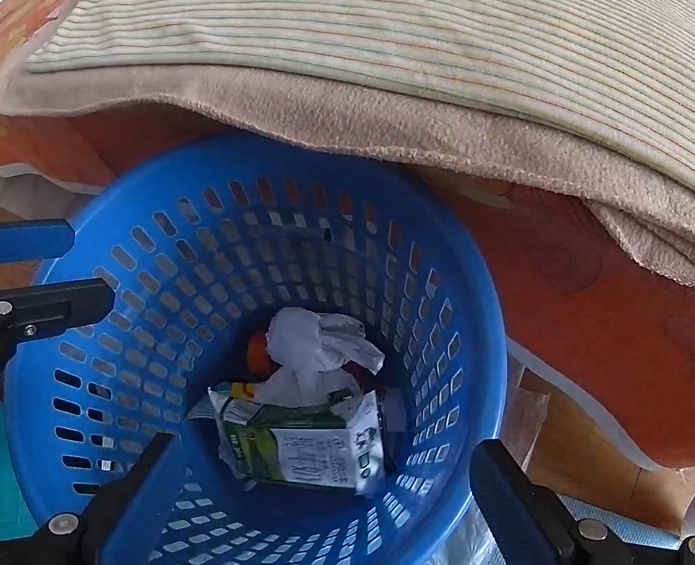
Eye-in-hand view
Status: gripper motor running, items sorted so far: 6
Measure the straight-line distance from the spot at pixel 468,327 to the spot at pixel 228,166. Measure in m.
about 0.162 m
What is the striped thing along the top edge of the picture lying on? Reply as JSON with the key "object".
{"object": "a beige, towel-like cloth"}
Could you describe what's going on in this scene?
The camera looks down into a round blue plastic basket with slotted sides, which holds a few discarded-looking items such as a green and white package and a crumpled white piece. Layers of fabric, including striped, beige and orange cloth, hang beside it. Dark gripper parts reach in from the edges, and a bit of wooden floor shows at the lower right.
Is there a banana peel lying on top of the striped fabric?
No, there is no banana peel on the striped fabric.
Please tell me the depth of the blue perforated basket seen at 486,341 as seen from the camera. Measure in m.
about 0.163 m
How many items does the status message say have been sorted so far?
6 items
Work out how far the orange sheet seen at 630,285 is from the blue perforated basket seen at 486,341. Measure in m.
about 0.077 m
